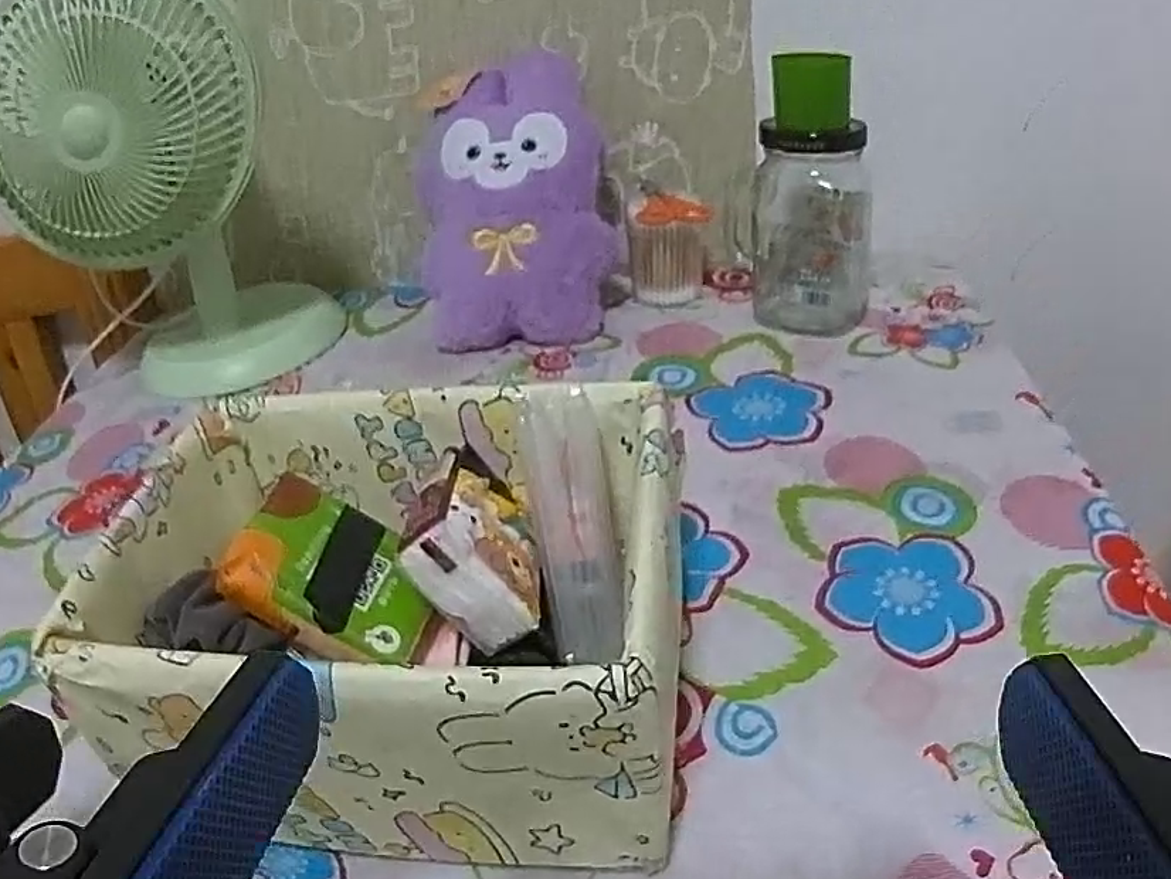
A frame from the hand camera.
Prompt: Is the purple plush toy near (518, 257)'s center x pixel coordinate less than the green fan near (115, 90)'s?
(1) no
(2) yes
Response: (1) no

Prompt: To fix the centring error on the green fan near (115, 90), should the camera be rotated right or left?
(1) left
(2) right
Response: (1) left

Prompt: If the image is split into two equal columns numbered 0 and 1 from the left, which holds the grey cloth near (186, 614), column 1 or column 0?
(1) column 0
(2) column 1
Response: (1) column 0

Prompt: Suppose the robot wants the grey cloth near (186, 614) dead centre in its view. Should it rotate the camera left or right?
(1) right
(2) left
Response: (2) left

